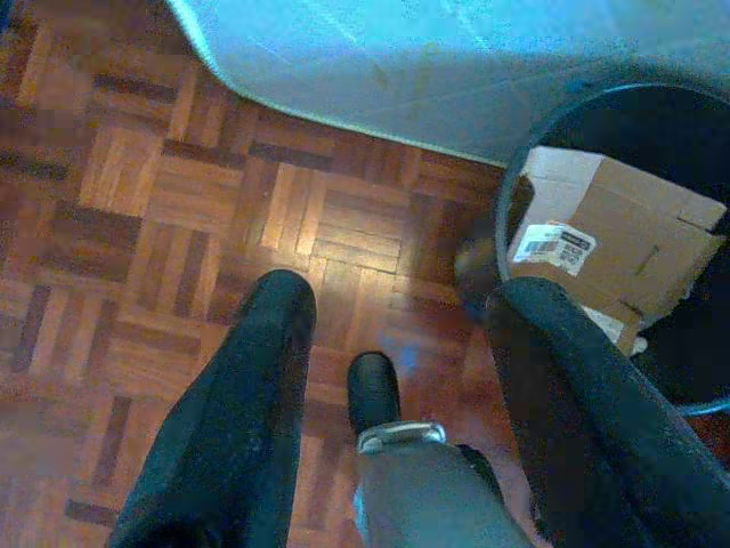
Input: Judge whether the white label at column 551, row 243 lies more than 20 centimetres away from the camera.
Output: yep
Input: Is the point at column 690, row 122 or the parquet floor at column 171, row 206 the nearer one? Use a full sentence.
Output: In the comparison between the point at column 690, row 122 and the parquet floor at column 171, row 206, the closer to the camera is the point at column 690, row 122.
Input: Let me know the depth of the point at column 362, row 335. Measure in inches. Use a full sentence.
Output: Along the camera's viewing axis, the point at column 362, row 335 is 26.2 inches out.
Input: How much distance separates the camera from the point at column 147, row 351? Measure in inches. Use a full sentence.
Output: The point at column 147, row 351 has a depth from the camera of 25.7 inches.
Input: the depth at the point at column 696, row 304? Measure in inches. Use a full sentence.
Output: The distance from the camera to the point at column 696, row 304 is 19.6 inches.
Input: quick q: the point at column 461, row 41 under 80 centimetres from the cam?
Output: yep
